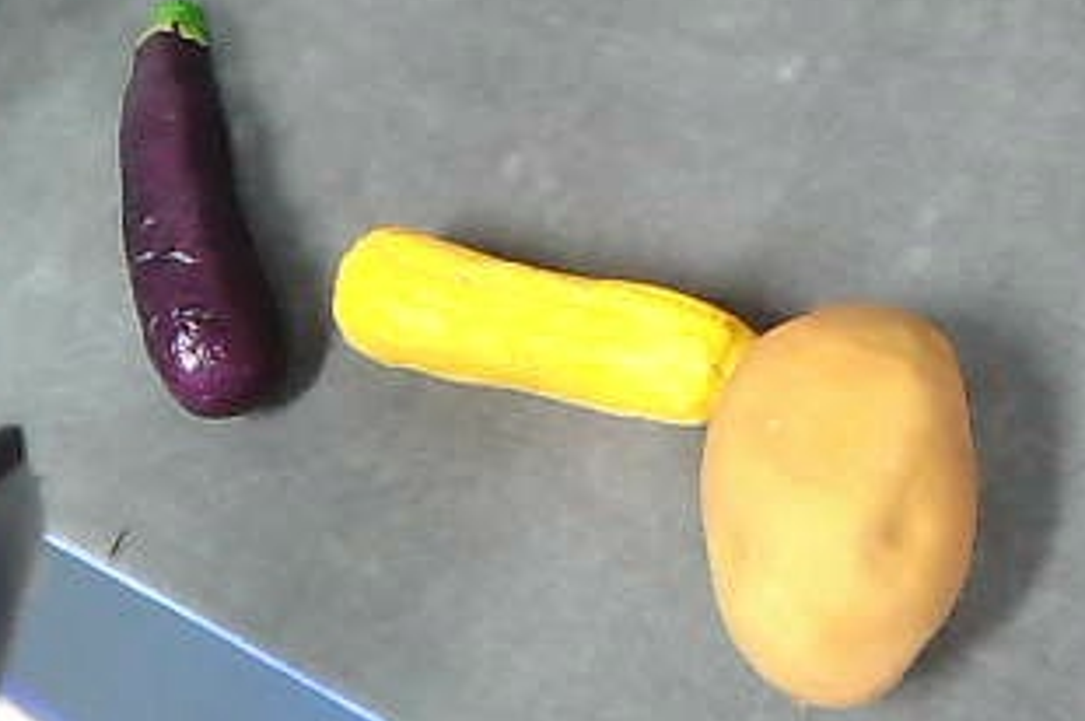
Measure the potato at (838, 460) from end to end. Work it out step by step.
Actual size ≈ 9.0 cm
Opposite edges: (838, 306), (838, 705)
Size in the image = 705 − 306 = 399 px
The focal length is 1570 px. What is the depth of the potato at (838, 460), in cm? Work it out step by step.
Depth = focal length × actual size ÷ size in the image = 1570 × 9.0 ÷ 399 = 35.4 cm
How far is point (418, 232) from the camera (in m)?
0.461
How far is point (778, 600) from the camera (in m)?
0.348
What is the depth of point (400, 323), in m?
0.444
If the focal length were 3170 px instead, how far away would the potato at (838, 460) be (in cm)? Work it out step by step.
Depth = focal length × actual size ÷ size in the image = 3170 × 9.0 ÷ 399 = 71.5 cm
